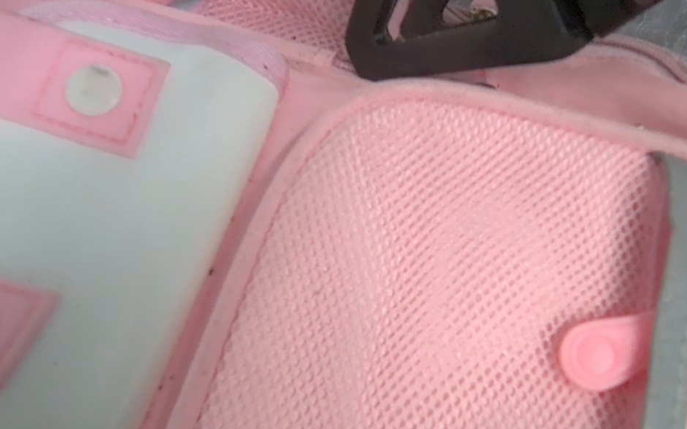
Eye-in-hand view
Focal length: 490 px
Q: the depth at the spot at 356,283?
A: About 11.2cm.
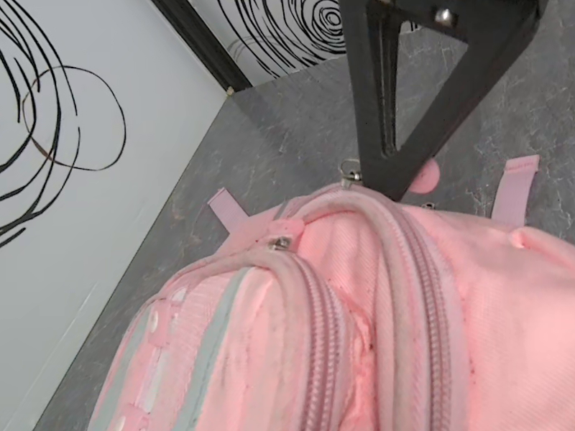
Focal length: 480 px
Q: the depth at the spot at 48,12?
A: About 67.9cm.
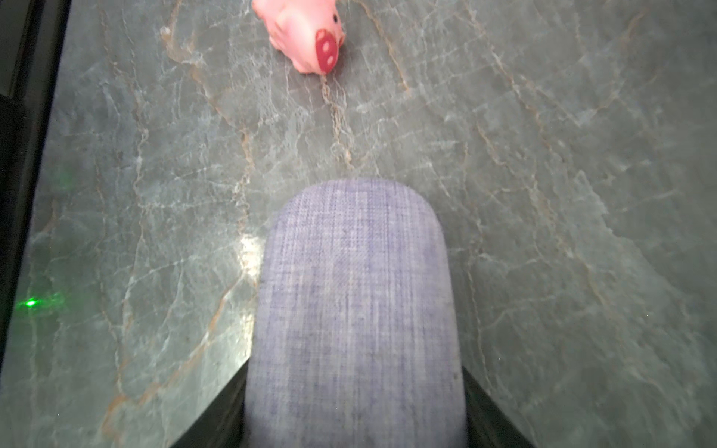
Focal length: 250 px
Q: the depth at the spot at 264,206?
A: About 11.7cm.
